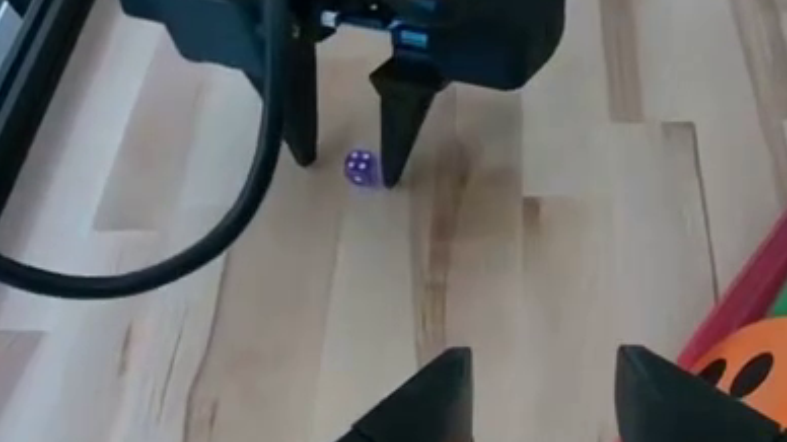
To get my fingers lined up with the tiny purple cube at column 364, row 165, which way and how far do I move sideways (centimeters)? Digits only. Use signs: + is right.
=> -7.2
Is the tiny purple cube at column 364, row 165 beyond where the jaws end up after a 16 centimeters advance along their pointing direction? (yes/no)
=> yes
